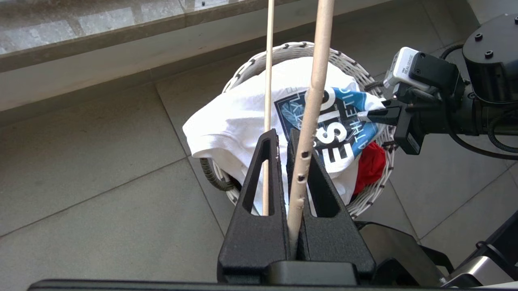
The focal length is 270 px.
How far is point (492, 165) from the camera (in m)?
1.108
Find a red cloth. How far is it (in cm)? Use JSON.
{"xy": [371, 163], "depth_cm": 48.7}
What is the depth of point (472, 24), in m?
1.164
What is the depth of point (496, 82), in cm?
25.8
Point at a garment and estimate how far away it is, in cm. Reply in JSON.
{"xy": [223, 128], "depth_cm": 40.0}
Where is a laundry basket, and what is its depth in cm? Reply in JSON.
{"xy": [292, 51], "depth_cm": 50.7}
